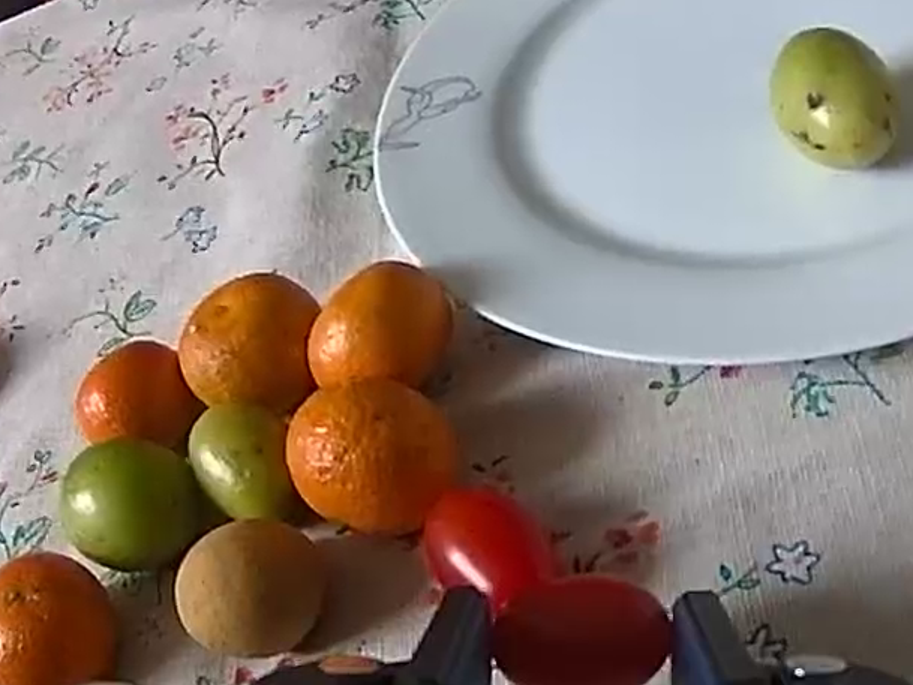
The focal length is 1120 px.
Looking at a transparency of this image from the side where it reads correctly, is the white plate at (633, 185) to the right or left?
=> right
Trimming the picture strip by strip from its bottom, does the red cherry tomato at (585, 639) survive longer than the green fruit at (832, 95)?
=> no
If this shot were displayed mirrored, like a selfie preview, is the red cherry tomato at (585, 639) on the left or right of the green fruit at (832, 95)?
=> right
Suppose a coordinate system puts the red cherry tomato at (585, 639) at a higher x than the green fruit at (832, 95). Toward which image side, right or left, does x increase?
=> left
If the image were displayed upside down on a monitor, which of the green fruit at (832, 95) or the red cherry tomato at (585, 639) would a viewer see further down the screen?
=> the green fruit
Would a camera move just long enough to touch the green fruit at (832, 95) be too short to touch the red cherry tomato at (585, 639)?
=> no
